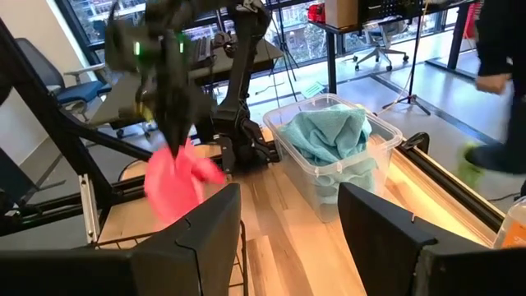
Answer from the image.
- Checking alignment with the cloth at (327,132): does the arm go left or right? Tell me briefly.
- Measured against the claw, the cloth at (327,132) lies right.
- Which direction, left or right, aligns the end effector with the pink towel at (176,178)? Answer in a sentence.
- For alignment with the pink towel, the direction of travel is left.
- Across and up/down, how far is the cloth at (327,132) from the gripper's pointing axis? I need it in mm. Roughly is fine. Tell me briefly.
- It's 96mm to the right and 88mm down.
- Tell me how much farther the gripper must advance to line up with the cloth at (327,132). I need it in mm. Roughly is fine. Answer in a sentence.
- In the pointing direction, the distance still to close between the jaws and the cloth at (327,132) is 366mm.
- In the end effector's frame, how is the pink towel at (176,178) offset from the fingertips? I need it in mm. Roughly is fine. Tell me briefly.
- Go 184mm to the left, 173mm down and 352mm forward.
